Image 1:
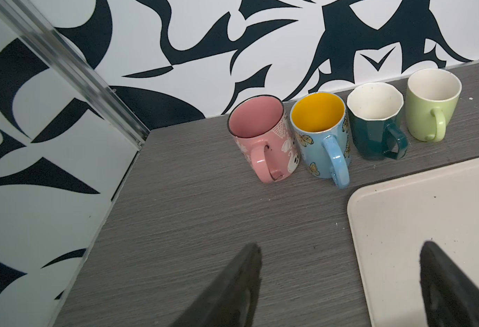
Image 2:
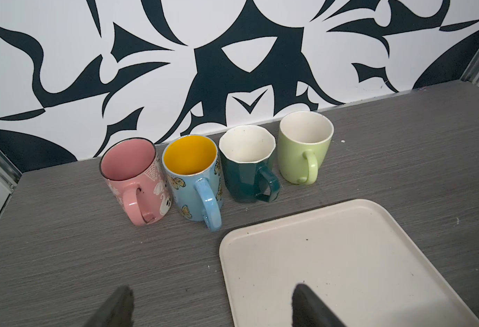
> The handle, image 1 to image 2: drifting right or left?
left
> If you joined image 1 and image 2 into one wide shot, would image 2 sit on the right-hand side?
yes
